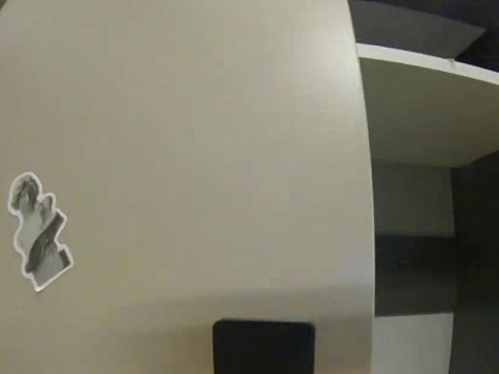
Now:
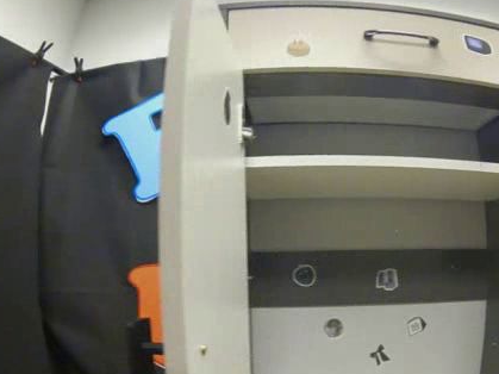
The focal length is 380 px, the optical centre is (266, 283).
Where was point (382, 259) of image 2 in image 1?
hidden
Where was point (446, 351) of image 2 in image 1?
out of view
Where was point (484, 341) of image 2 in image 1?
out of view
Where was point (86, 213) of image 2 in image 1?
out of view
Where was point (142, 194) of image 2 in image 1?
out of view
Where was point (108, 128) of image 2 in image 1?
out of view
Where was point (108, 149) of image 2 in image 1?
out of view
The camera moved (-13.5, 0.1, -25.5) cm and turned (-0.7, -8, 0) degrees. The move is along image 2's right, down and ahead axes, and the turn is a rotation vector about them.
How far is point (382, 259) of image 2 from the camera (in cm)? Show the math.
In image 1: hidden, so can't triangulate
Estimated depth ≈ 74.5 cm
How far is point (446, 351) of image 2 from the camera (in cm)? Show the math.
In image 1: out of view, so can't triangulate
Estimated depth ≈ 75.0 cm
